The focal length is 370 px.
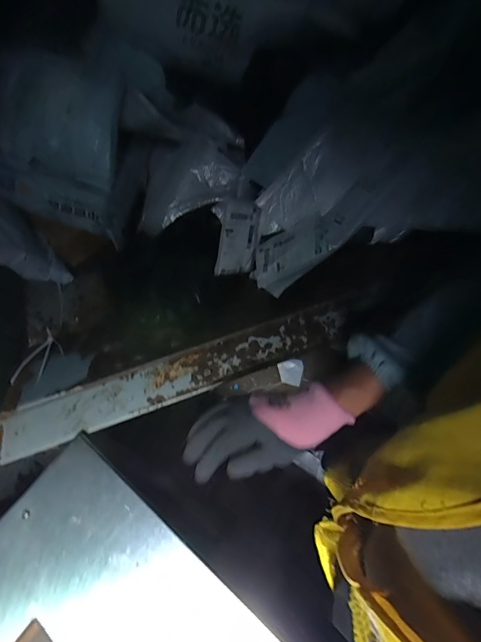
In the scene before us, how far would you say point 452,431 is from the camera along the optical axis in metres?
0.236

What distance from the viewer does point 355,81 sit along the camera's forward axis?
626mm

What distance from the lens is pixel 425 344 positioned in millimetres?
356

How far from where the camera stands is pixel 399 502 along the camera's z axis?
251 millimetres

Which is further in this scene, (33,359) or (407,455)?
(33,359)

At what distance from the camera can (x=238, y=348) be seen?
0.547m

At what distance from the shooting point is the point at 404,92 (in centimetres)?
62.1

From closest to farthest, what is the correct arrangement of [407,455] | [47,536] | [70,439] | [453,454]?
[453,454] < [407,455] < [47,536] < [70,439]

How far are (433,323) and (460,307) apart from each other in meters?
0.026

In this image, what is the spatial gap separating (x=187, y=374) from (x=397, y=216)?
1.375 feet

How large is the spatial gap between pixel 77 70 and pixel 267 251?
399 millimetres

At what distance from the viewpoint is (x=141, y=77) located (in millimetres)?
568

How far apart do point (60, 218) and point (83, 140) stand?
0.144 m

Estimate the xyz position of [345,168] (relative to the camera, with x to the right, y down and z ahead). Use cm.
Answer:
(17.1, -25.1, 61.0)

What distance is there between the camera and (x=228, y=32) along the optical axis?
51.0 centimetres

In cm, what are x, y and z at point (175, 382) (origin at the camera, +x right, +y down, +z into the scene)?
(-9.3, 8.6, 52.6)

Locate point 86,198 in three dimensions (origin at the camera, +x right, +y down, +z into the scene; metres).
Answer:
(-0.259, -0.204, 0.601)

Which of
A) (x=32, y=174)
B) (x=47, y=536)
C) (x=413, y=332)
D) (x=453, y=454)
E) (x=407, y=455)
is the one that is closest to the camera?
(x=453, y=454)

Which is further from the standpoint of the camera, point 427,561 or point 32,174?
point 32,174

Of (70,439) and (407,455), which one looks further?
(70,439)

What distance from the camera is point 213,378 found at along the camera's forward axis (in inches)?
20.81

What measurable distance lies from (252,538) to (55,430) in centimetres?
32.6

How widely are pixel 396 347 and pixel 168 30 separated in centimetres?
53.3
